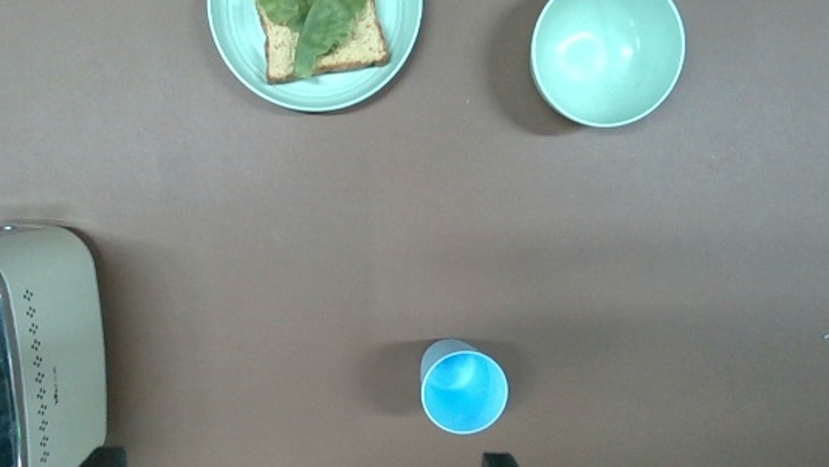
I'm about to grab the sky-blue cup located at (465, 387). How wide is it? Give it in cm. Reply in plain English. roughly 8.4 centimetres
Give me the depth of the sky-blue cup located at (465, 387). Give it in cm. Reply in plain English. 58.9 centimetres, roughly.
